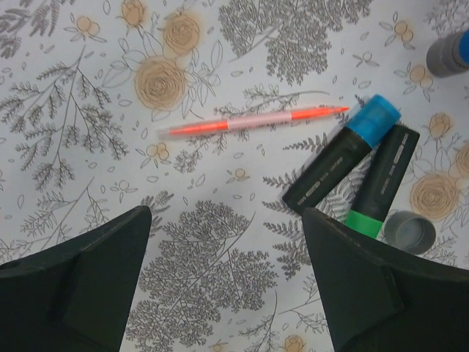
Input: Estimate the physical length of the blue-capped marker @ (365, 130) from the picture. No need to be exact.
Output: I make the blue-capped marker @ (365, 130) about 4 in.
